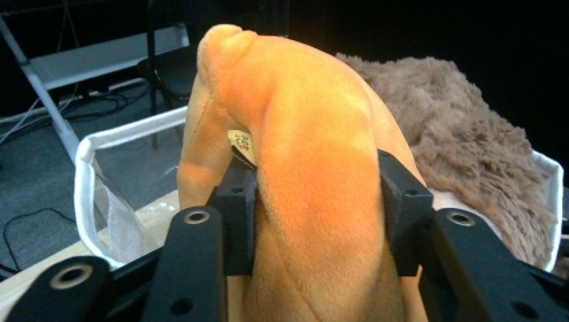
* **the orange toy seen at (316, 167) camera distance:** 8 cm
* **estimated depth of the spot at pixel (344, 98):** 9 cm
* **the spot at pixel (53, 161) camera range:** 136 cm
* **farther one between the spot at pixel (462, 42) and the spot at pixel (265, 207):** the spot at pixel (462, 42)
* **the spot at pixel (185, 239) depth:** 7 cm
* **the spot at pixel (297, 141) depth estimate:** 8 cm
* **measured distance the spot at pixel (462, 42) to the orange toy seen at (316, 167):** 129 cm
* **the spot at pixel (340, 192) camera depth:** 8 cm
